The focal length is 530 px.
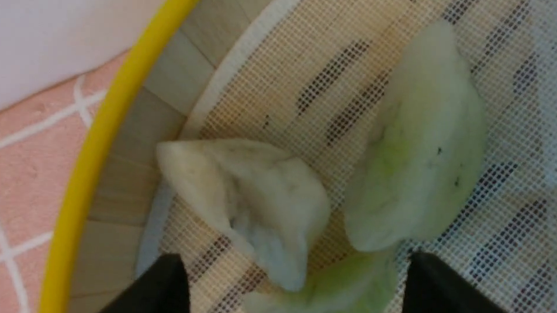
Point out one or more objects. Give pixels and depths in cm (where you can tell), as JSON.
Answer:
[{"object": "green dumpling", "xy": [334, 299], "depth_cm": 13.7}, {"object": "basket wall", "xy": [165, 78]}]

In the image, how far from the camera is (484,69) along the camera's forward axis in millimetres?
143

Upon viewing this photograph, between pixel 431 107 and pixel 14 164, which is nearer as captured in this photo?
pixel 431 107

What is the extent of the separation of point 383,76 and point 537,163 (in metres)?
0.047

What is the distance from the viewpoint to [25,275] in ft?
0.610

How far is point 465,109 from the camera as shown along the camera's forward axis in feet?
0.439

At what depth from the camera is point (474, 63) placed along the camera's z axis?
144mm

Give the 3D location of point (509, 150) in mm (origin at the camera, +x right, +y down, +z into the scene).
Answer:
(61, -2, 139)

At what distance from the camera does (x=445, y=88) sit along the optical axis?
0.439 ft

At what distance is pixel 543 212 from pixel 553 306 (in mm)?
23

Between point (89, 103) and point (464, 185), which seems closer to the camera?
point (464, 185)

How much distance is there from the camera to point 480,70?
14.3 centimetres

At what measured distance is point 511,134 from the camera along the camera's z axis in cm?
14.0

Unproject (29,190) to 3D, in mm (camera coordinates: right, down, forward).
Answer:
(-89, 12, 190)

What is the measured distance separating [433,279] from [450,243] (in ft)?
0.135

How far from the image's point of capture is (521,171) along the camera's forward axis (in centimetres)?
13.8

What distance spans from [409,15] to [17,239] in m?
0.152
